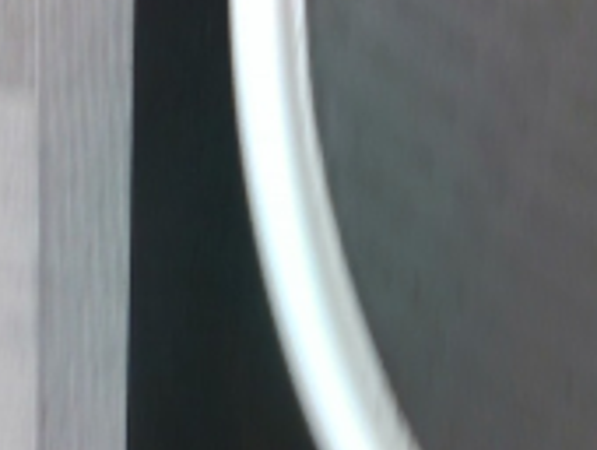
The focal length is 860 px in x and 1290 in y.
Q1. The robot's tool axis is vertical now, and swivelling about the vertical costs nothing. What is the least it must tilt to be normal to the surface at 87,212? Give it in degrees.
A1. 2

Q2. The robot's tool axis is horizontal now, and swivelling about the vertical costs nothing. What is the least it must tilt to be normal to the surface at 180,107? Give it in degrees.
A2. 90

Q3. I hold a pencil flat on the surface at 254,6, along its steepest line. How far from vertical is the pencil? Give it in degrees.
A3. 83

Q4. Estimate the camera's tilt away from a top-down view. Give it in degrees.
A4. 4

